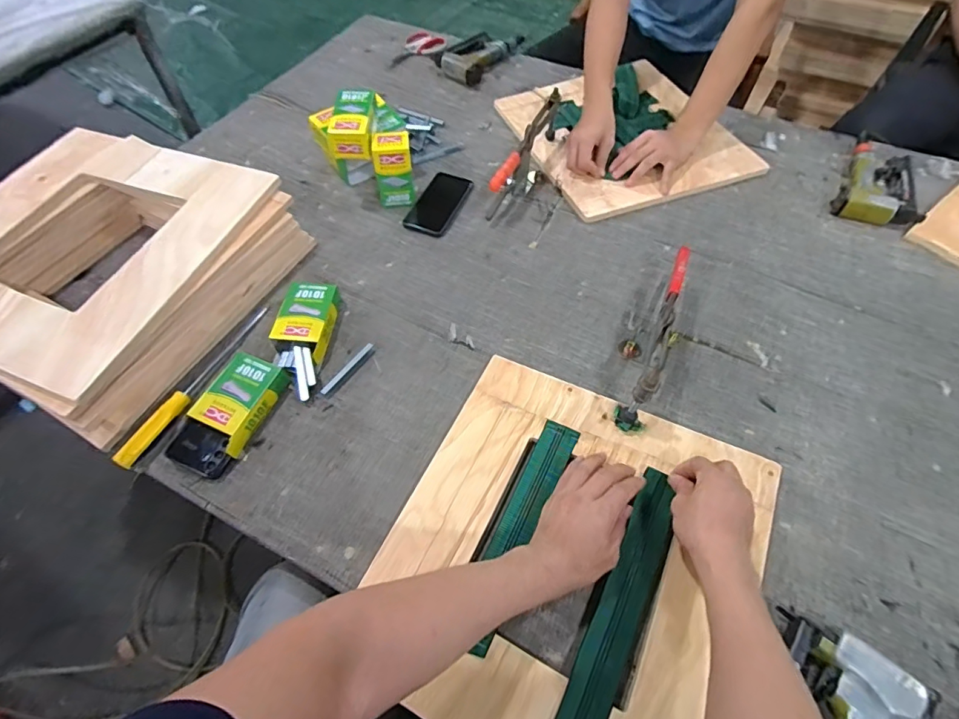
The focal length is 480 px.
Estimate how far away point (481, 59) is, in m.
1.158
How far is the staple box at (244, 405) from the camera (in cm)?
66.6
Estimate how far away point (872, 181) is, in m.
0.868
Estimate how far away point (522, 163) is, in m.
0.888
